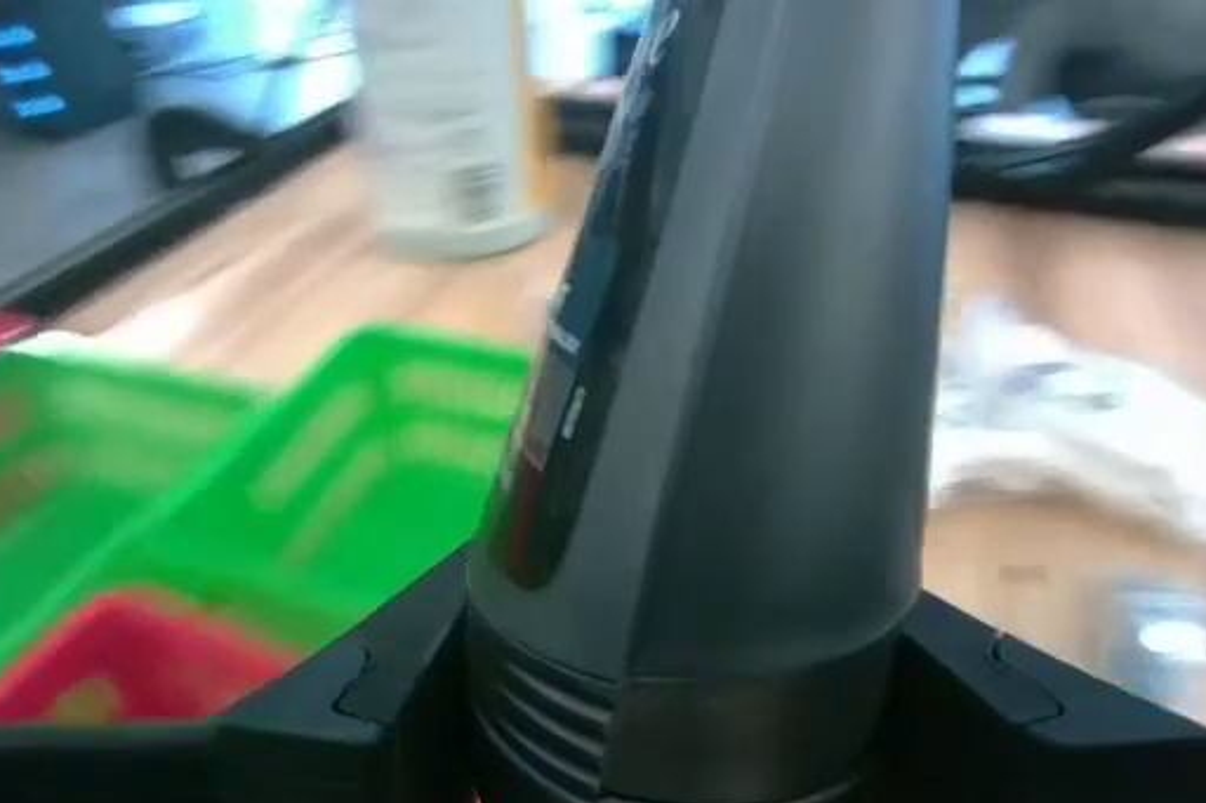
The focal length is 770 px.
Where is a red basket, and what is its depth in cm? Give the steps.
Pixel: (142, 660)
Edge pixels: (22, 658), (290, 658)
Span in the image = 290 - 22 = 268 px
Real span ~ 6.0 cm
Distance from the camera = focal length * real span / span in the image = 770 * 6.0 / 268 = 17.2 cm
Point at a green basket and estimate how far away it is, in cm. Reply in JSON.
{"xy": [78, 434], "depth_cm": 28.1}
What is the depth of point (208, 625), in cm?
17.9
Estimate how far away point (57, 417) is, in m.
0.278
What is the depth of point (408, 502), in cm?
28.3
